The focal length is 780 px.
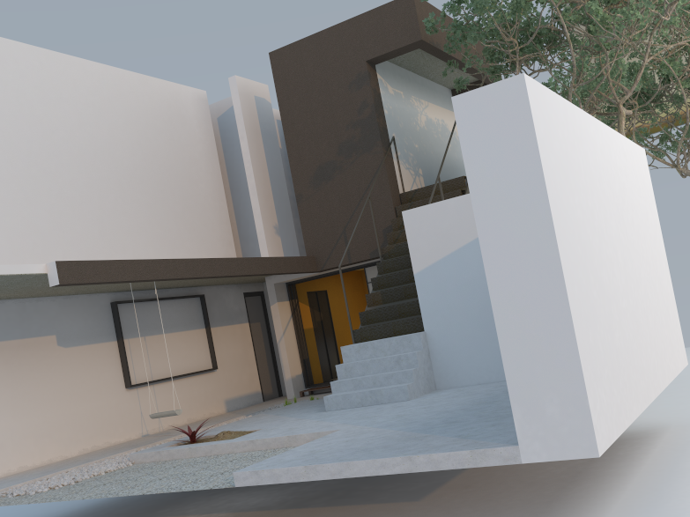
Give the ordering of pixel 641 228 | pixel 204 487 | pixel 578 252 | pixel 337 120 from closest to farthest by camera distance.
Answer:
pixel 578 252, pixel 204 487, pixel 641 228, pixel 337 120

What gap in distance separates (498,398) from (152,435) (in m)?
6.06

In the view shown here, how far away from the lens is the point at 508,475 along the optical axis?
7.39m

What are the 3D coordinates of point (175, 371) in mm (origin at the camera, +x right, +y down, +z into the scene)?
(-2678, 1790, 12353)

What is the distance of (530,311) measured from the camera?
4.74m

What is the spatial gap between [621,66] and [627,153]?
11.8 feet

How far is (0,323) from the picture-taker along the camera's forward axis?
998 cm

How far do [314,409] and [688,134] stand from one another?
11.1m

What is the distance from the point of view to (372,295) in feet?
35.1

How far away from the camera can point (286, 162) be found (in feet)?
53.8

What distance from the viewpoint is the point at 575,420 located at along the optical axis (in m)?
4.60

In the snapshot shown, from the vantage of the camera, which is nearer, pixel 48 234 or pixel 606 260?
pixel 606 260

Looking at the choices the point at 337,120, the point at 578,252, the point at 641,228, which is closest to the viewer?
the point at 578,252

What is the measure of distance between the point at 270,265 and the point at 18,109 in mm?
4066

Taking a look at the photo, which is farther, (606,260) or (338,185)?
(338,185)

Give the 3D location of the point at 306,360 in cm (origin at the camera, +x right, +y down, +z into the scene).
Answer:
(-70, 184, 1395)

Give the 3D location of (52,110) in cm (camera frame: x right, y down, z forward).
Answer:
(-419, -211, 1146)

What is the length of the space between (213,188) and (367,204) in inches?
129

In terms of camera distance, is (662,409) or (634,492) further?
(662,409)

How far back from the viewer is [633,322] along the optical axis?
610 centimetres

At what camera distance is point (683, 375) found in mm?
11989

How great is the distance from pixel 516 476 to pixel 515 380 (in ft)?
9.35

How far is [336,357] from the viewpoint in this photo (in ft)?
49.0
